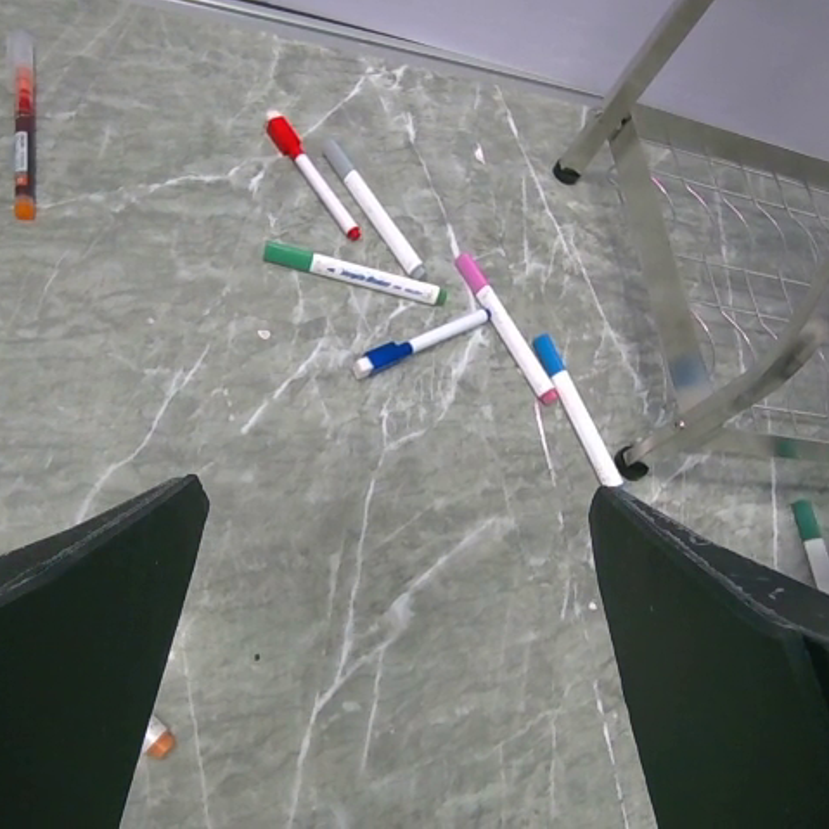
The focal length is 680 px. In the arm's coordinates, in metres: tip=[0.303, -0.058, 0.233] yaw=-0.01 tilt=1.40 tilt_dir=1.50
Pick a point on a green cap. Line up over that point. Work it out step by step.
Green cap: pixel (276, 253)
Going straight down, the gripper lands at: (257, 658)
Error right in the image ~ -0.021 m, ignoring height (the point only appears right of the landing spot because of the viewpoint)
Error up in the image ~ 0.241 m
Image right, in the arm's axes = (cos(yaw), sin(yaw)) = (cos(-0.01), sin(-0.01)) = (1.000, -0.010)
Image up, in the arm's axes = (-sin(yaw), cos(yaw)) = (0.010, 1.000)
Move = error right * image right + error up * image up = -0.021 * (1.000, -0.010) + 0.241 * (0.010, 1.000) = (-0.019, 0.241) m
Goal = tip + move = (0.303, -0.058) + (-0.019, 0.241) = (0.284, 0.183) m
Distance to move = sqrt((-0.019)**2 + 0.241**2) = 0.242 m
Lined up before the move (within 0.02 m)? 0.242 >= 0.02, so no
